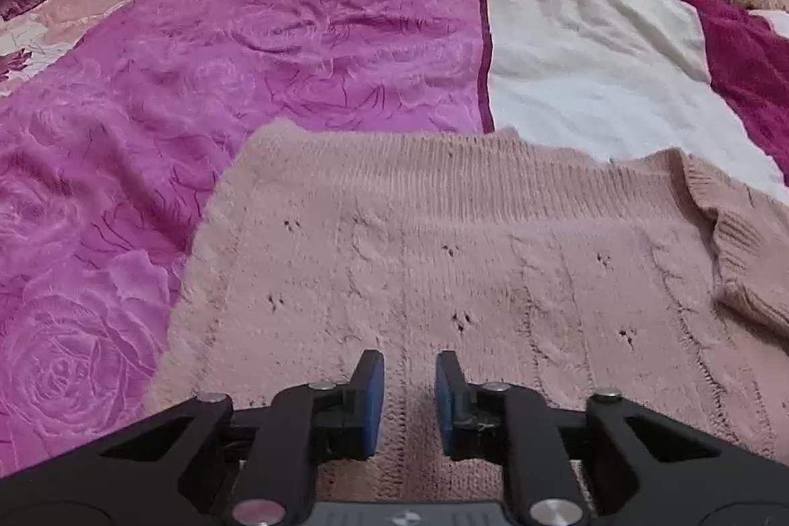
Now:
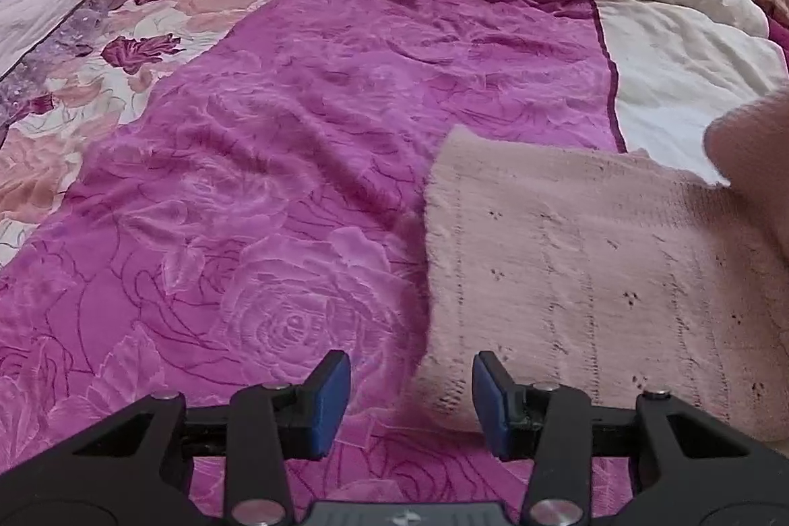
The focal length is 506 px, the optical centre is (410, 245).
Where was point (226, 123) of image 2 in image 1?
[46, 142]
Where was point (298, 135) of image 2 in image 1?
[105, 148]
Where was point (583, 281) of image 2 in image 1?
[395, 303]
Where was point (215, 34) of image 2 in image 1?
[66, 45]
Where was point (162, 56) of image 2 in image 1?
[8, 74]
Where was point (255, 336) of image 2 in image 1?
[23, 386]
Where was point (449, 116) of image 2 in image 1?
[281, 109]
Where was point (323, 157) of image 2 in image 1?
[123, 171]
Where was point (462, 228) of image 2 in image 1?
[242, 245]
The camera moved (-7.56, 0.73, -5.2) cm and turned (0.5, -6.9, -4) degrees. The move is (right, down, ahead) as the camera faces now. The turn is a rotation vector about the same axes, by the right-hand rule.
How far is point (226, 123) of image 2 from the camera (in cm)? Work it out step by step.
In image 1: (46, 142)
Lens distortion: too large to triangulate
Depth by eye ≈ 36.8 cm
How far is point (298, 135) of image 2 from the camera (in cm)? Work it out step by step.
In image 1: (105, 148)
Lens distortion: too large to triangulate
Depth by eye ≈ 34.9 cm
